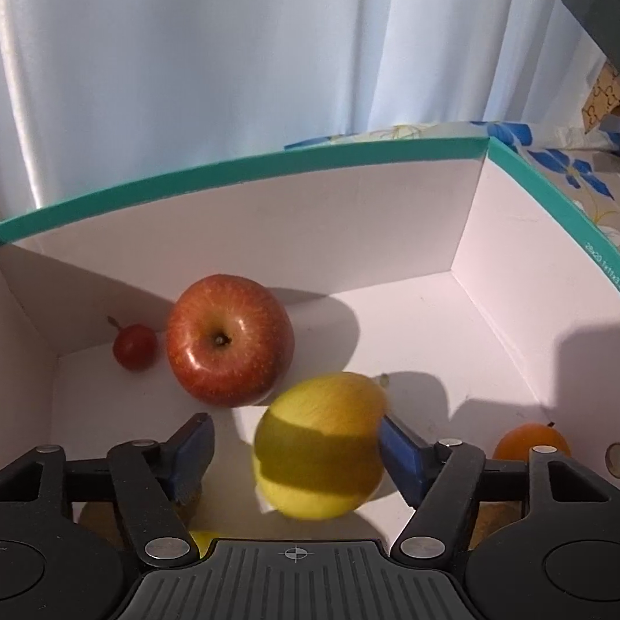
After turning the printed photo 180 degrees, which side of the small orange at (523, 438) is the red apple at (230, 331) on, left or right? Answer: right
Compared with the right side of the image, does the left side show more or less of the small orange at (523, 438)? Answer: less
